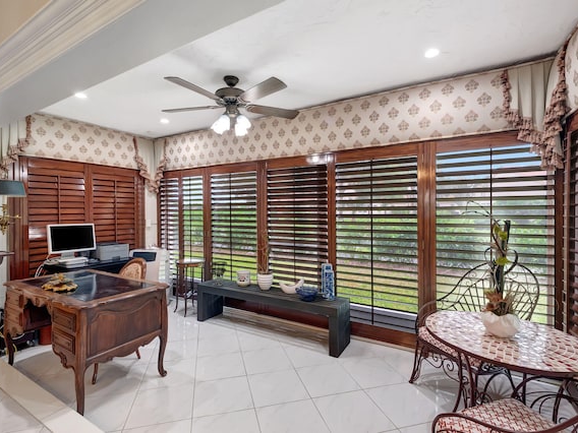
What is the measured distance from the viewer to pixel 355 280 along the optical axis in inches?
132

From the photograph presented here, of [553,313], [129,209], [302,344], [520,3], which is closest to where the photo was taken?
[520,3]

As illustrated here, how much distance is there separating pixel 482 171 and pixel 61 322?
3558 millimetres

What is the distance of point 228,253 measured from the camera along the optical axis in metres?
4.28

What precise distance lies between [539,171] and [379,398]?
225cm

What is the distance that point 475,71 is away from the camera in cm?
274

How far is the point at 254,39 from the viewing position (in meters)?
2.16

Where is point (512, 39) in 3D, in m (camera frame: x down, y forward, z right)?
(-1.29, 2.25, 1.62)

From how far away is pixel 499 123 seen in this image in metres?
2.69

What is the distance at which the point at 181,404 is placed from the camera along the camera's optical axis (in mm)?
2184

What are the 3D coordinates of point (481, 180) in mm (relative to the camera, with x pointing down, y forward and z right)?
(-322, 2752, 1717)

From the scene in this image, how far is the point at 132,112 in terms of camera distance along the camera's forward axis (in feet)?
12.0

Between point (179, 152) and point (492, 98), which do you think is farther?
point (179, 152)

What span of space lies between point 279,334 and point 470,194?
2465 millimetres

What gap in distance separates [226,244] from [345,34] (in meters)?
3.05

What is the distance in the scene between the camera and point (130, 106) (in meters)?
3.44

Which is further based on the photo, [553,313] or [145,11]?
[553,313]

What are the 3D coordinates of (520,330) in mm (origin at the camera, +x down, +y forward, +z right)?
(776, 2095, 1564)

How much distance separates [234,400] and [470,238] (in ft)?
8.01

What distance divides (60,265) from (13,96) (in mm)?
2341

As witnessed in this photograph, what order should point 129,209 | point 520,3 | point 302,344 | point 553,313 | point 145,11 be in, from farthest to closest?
point 129,209 > point 302,344 > point 553,313 > point 520,3 > point 145,11

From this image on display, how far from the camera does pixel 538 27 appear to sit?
2.12 m

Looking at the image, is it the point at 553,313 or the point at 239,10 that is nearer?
the point at 239,10
